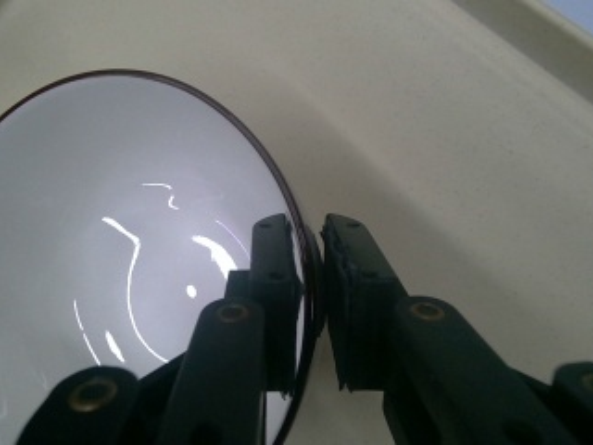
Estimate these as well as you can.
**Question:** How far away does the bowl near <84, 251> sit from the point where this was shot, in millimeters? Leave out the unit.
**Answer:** 127

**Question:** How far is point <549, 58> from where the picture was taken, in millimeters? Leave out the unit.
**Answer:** 129

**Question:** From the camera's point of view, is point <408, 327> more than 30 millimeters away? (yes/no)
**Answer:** Yes.

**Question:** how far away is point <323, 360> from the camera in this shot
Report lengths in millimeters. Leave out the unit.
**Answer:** 138

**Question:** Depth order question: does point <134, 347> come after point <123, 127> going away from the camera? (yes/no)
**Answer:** Yes.

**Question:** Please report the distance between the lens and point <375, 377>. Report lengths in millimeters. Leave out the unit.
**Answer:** 77

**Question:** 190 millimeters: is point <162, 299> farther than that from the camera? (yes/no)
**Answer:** No.

